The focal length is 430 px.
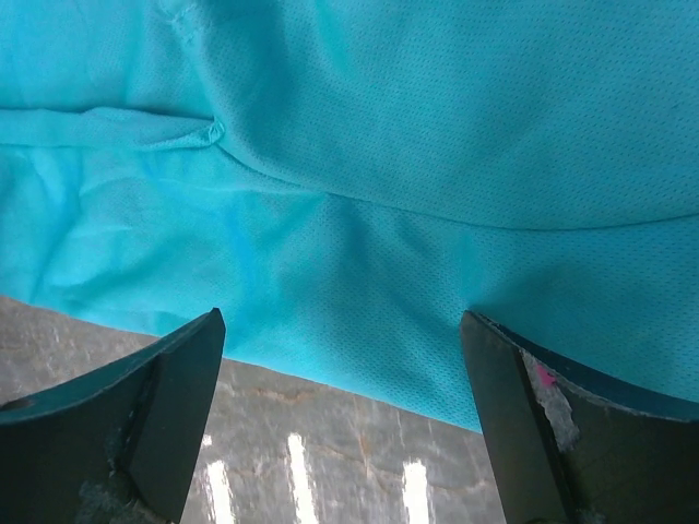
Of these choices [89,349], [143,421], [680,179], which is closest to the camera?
[143,421]

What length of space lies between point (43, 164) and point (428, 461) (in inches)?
10.11

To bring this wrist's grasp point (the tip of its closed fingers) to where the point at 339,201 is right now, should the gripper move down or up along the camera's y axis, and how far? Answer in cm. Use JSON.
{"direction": "up", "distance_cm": 4.4}

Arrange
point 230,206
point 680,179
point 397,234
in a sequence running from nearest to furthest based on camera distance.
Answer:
1. point 680,179
2. point 397,234
3. point 230,206

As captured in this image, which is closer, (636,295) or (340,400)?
(636,295)

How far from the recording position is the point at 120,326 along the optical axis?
0.764 ft

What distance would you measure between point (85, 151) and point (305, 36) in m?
0.139

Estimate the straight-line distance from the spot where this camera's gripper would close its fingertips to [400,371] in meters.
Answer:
0.029

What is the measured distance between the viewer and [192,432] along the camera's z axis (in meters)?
0.120

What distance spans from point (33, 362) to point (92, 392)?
296 mm

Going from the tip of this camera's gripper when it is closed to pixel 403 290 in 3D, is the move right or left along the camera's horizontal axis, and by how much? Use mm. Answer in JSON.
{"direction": "right", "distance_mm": 22}

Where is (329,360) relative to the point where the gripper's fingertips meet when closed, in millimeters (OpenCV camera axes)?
(-5, 17, 17)

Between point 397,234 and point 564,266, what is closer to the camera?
point 564,266

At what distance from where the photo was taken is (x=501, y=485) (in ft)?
0.377

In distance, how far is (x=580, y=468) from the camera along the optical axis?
7.6 cm

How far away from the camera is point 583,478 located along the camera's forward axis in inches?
2.94

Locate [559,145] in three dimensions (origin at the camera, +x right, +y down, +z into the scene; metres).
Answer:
(0.063, -0.035, 0.125)

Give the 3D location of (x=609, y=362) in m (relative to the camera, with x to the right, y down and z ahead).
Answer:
(0.079, 0.030, 0.126)

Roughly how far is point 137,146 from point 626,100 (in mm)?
192

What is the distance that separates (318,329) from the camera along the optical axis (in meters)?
0.166

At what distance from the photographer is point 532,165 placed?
12.9 centimetres

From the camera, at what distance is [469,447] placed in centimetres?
16.5

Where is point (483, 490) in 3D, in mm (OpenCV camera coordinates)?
(53, 89, 166)

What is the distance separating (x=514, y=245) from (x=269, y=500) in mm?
186

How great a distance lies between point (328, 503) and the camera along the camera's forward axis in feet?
0.678

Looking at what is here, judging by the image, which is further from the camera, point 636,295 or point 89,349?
point 89,349

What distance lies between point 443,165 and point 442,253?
3.0 centimetres
